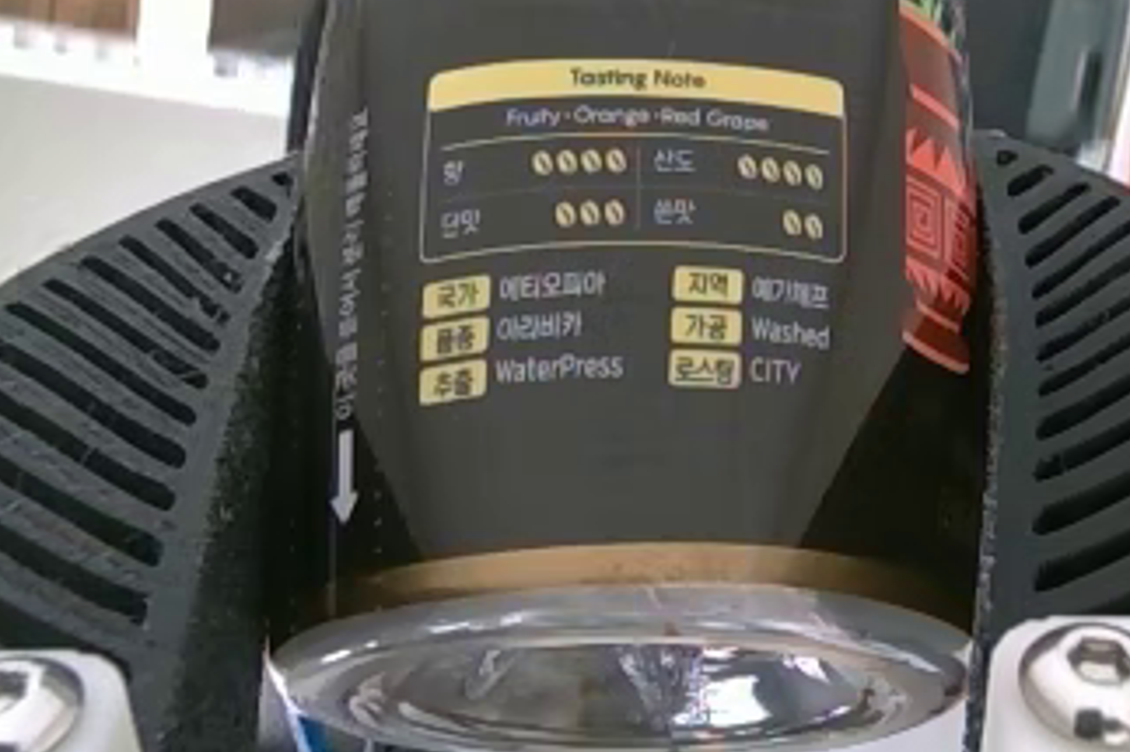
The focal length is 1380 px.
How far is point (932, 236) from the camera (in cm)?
10.2
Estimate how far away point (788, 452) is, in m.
0.091
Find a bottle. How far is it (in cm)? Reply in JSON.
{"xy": [641, 491], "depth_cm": 8.8}
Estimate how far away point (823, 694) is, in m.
0.105
